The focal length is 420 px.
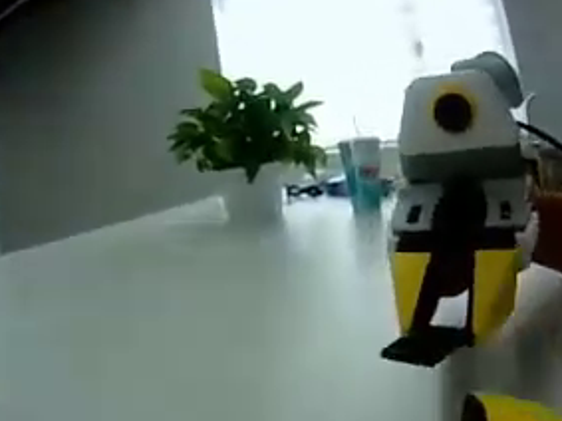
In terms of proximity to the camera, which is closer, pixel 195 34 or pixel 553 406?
pixel 553 406

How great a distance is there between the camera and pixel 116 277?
56.2 cm

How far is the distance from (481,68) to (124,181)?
2.72 meters

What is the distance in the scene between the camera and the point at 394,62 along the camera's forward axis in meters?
2.23

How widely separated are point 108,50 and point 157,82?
500 mm

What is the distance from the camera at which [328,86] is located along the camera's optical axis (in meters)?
2.37

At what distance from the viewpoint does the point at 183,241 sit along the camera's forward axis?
81.1 cm

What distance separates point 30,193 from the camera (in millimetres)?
2940

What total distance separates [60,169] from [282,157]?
2.49 m

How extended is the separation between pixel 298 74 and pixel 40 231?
2315mm

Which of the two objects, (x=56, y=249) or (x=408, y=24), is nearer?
(x=56, y=249)

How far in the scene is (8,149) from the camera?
2949mm

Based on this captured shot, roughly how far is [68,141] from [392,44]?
7.579 feet

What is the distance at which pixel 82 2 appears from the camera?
2610 mm

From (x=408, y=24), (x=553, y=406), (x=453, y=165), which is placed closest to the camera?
(x=553, y=406)

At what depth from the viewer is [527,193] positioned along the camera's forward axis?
0.21 metres

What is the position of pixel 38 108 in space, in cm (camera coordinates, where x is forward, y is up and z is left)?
(281.4, 81.3, 186.1)

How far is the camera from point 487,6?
6.580ft

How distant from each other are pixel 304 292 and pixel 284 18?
2315 millimetres

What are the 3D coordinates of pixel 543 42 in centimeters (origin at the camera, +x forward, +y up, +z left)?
(186.7, 90.5, -149.1)

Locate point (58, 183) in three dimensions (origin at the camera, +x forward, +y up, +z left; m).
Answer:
(2.845, 0.206, 1.662)

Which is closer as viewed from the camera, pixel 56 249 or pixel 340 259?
pixel 340 259

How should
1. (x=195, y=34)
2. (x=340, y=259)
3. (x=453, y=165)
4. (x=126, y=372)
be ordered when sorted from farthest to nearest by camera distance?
(x=195, y=34) > (x=340, y=259) > (x=126, y=372) > (x=453, y=165)
